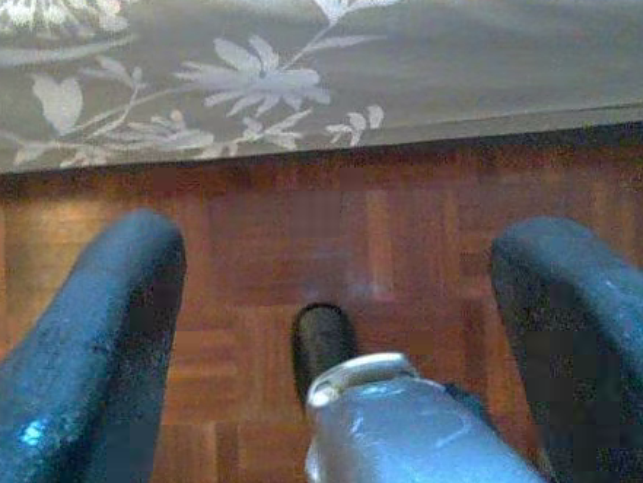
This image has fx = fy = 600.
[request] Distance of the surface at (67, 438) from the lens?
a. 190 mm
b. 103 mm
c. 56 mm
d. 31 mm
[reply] c.
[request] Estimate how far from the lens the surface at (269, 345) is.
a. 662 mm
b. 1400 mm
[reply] a.
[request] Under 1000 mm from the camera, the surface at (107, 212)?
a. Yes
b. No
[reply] a.
